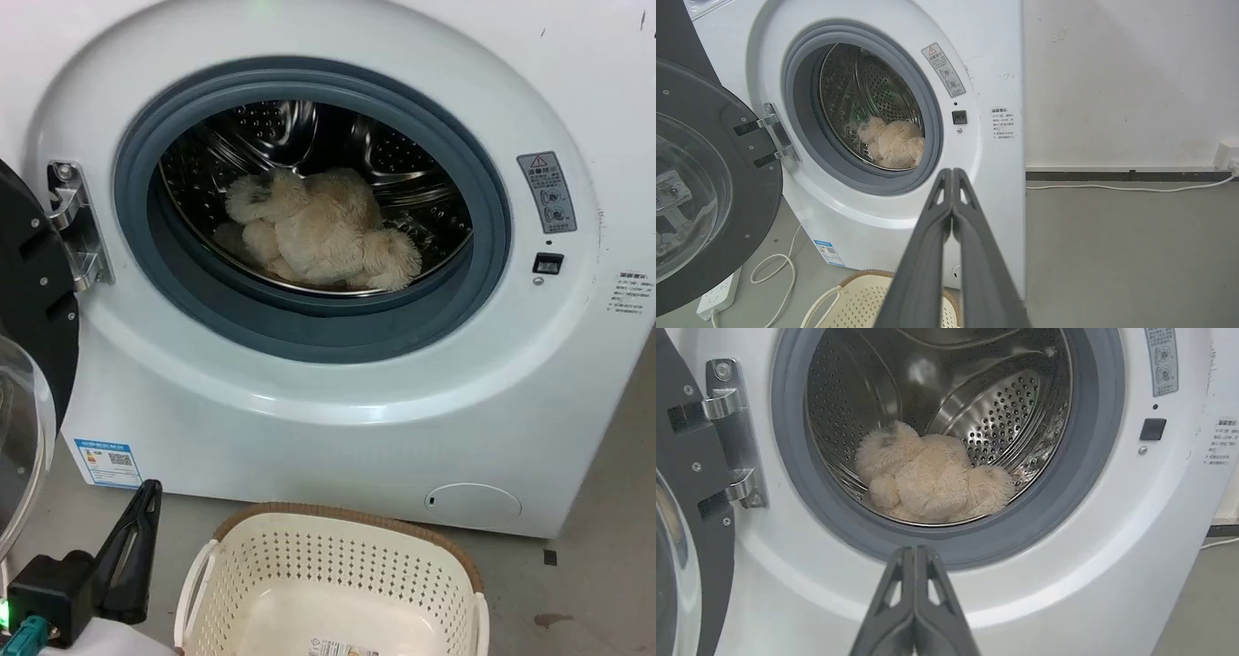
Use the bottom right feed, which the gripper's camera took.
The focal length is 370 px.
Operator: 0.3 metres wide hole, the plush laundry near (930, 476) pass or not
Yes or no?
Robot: Yes
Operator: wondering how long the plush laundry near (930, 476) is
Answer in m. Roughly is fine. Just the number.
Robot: 0.21
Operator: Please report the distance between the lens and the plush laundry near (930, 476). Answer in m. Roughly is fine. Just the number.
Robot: 0.48
